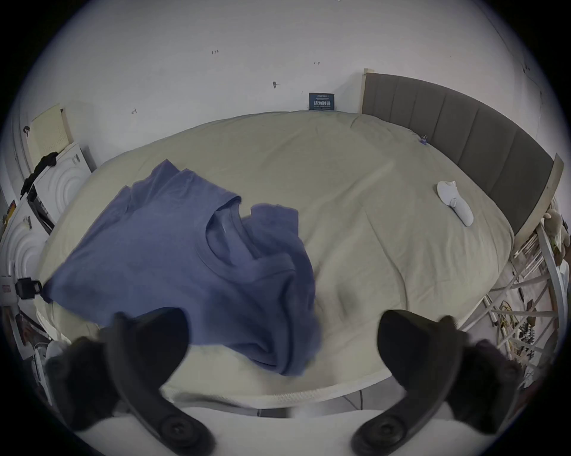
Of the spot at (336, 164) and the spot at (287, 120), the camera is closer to the spot at (336, 164).
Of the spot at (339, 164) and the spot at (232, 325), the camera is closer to the spot at (232, 325).
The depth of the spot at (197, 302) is 16.6 cm.
